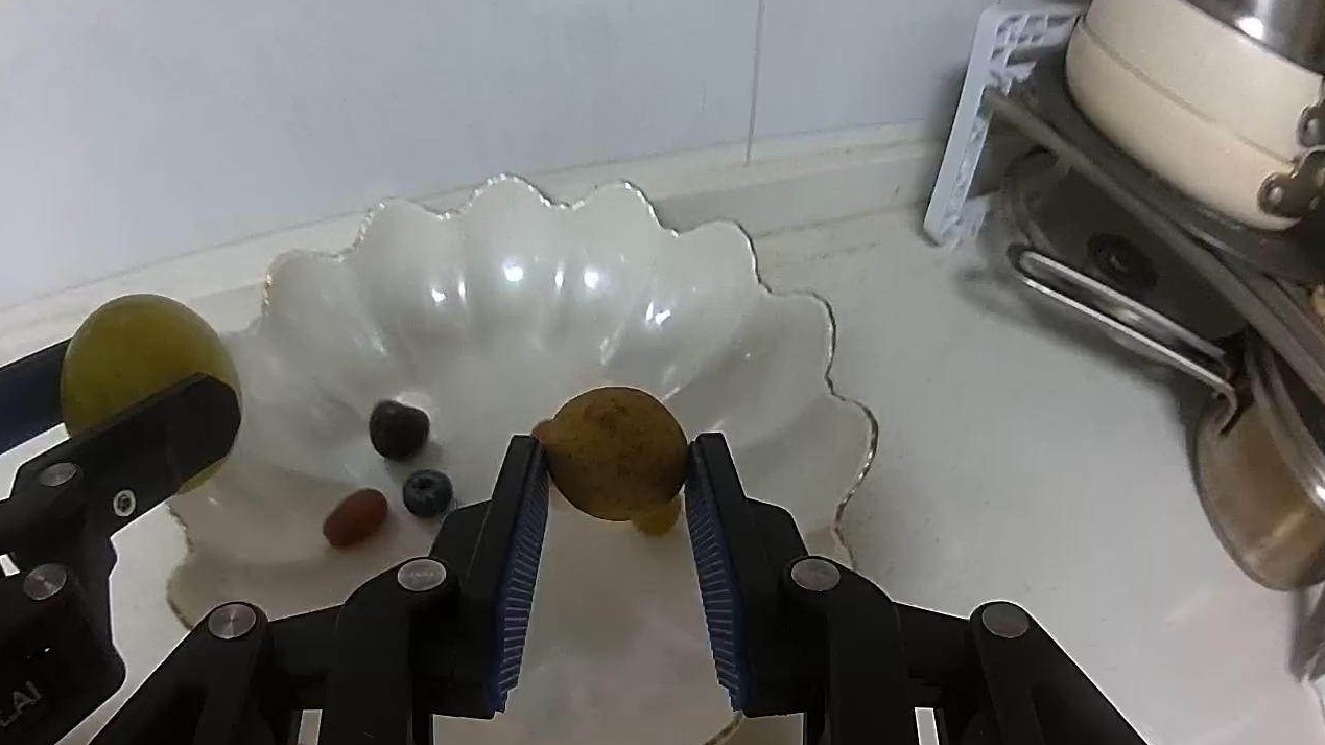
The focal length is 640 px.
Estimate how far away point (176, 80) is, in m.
0.25
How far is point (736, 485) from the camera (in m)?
0.10
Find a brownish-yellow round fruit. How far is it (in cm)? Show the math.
Pixel: (615, 445)
Endpoints: (590, 391), (643, 515)
Apparent size = √((643 − 590)² + (515 − 391)²) = 135 px
Physical size ≈ 2.5 cm
Depth = focal length × physical size / apparent size = 640 × 2.5 / 135 = 11.9 cm
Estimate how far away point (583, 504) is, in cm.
11.4
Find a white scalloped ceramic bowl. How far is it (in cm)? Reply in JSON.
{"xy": [499, 308], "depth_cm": 33.2}
